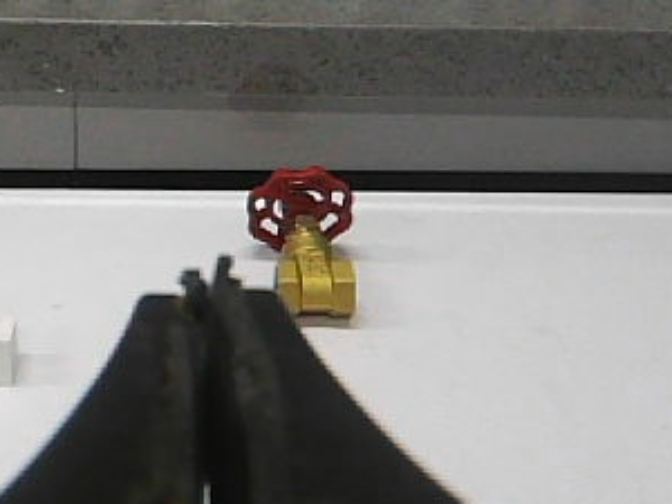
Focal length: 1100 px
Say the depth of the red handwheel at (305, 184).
51.6 centimetres, roughly.

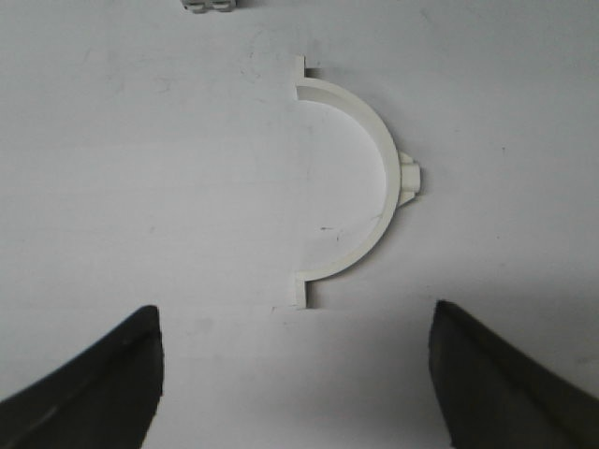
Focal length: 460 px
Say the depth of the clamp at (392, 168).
27.7 centimetres, roughly.

